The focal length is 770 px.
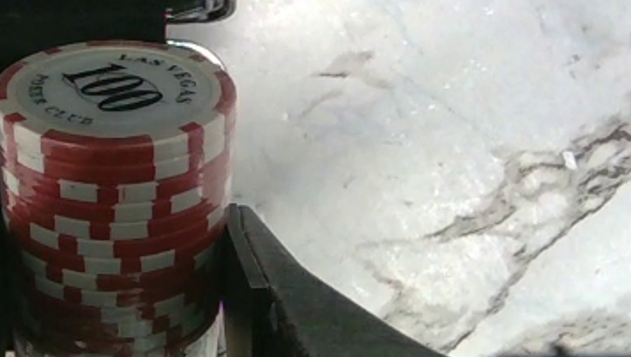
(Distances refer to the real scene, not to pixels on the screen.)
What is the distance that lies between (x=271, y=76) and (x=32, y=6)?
0.07 meters

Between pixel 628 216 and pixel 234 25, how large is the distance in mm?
110

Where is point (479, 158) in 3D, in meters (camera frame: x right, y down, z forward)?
(0.040, -0.006, 0.208)

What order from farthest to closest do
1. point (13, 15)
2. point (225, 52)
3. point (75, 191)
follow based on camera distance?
1. point (225, 52)
2. point (13, 15)
3. point (75, 191)

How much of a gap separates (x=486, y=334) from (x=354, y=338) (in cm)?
13.4

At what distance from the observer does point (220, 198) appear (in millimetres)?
124

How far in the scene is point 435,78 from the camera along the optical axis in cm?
20.4

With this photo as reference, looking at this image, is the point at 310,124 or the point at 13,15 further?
the point at 310,124

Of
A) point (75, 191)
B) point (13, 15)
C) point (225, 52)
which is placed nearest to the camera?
point (75, 191)

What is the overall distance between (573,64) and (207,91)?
0.12 m

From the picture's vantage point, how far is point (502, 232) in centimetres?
21.1

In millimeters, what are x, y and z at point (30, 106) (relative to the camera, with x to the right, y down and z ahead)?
(-43, -11, 111)

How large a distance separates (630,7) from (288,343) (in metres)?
0.16

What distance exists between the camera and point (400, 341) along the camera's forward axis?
0.287 feet

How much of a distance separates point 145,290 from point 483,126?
11.4cm

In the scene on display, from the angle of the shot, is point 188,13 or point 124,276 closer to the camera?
point 124,276

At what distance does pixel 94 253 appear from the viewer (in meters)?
0.11

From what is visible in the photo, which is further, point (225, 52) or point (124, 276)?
point (225, 52)

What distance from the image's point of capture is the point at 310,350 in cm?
8.1

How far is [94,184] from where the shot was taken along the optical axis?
108 mm

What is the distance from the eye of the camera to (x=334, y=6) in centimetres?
19.8

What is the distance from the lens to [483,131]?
0.678ft

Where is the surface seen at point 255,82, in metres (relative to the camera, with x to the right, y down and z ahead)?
(-0.016, -0.025, 0.199)
